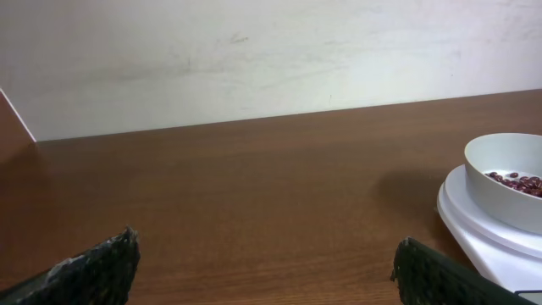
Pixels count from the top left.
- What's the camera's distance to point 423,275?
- 8.2 centimeters
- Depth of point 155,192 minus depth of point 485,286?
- 35.9 centimeters
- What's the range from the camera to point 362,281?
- 26.3 centimeters
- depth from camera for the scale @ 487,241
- 25.6 centimeters
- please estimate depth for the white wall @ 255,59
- 57.0 centimeters
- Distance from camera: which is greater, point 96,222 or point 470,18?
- point 470,18
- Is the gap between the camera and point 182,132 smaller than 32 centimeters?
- no
